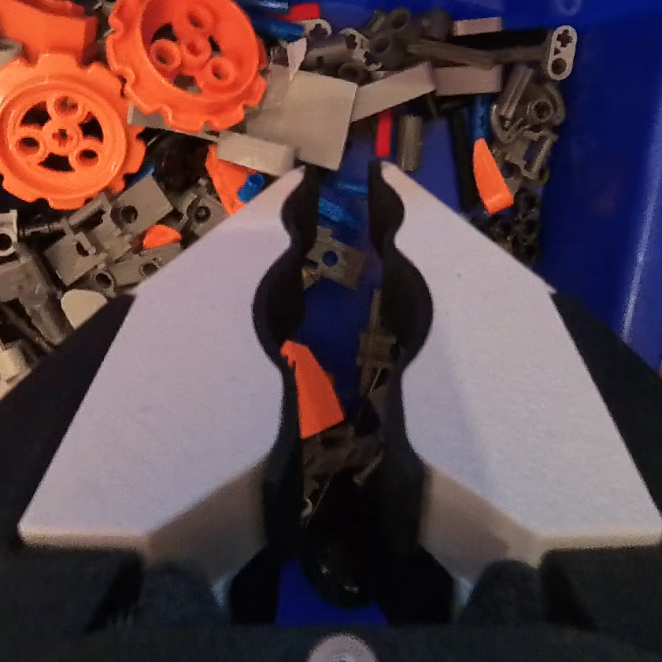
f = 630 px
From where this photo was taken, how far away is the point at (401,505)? That's 8.1 centimetres.
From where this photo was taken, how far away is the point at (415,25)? That's 16.6 centimetres.
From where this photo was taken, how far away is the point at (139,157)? That's 16.3 centimetres.
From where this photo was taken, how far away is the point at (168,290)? That's 9.6 centimetres.
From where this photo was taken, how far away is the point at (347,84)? That's 15.9 centimetres.
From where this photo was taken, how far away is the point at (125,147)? That's 15.8 centimetres.
